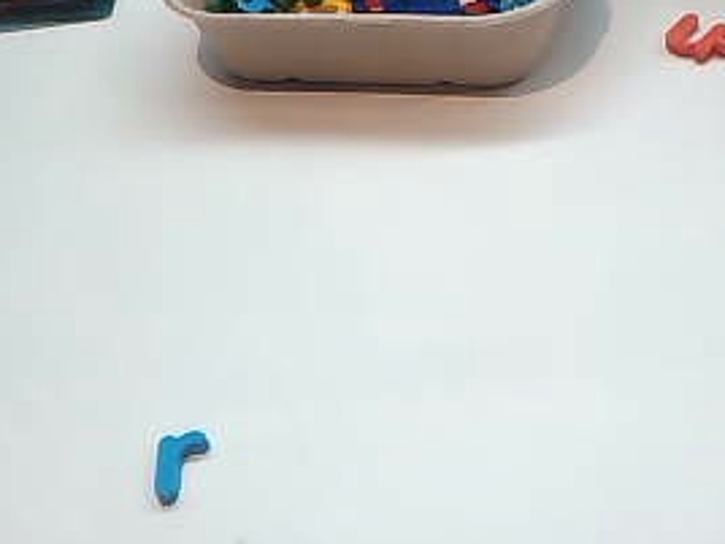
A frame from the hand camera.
Question: How far from point (174, 217) is point (428, 234)? Use inches. Just the number.
Answer: 4.2

Question: How far from point (312, 220) is point (188, 280)? Use inches. Just the number.
Answer: 2.1

Question: How far from point (664, 456) is point (631, 63)? Use inches. Just the number.
Answer: 7.9

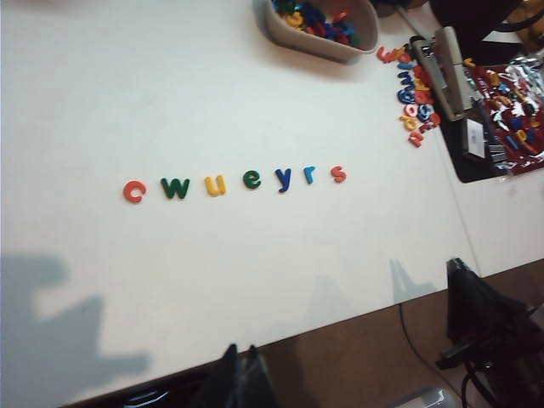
Question: How far from point (244, 35) is point (359, 362)? Use inches. Just the number.
Answer: 46.7

Question: How far from point (381, 84) is point (499, 326)? Use inches. Just the number.
Answer: 16.4

Question: How far from point (420, 306) is point (480, 110)? Use inches. Just the number.
Answer: 40.3

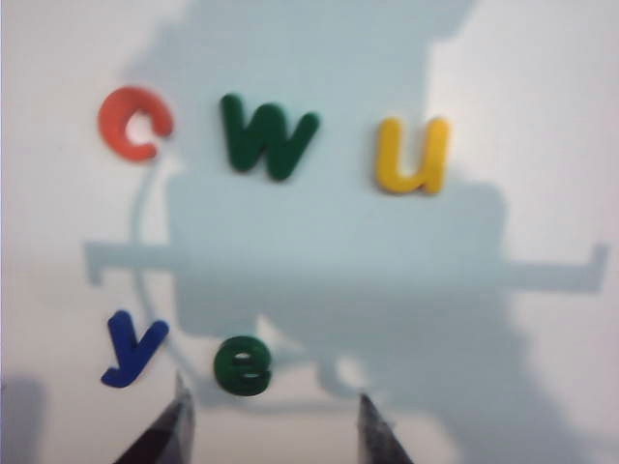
Question: How far from point (324, 78) is point (597, 76)? Use inches. Just the number.
Answer: 3.2

Question: How far from point (166, 304) is point (539, 87)? Use inches. Just the number.
Answer: 5.9

Question: How far from point (79, 114) is point (452, 171)? Use inches. Just the number.
Answer: 5.0

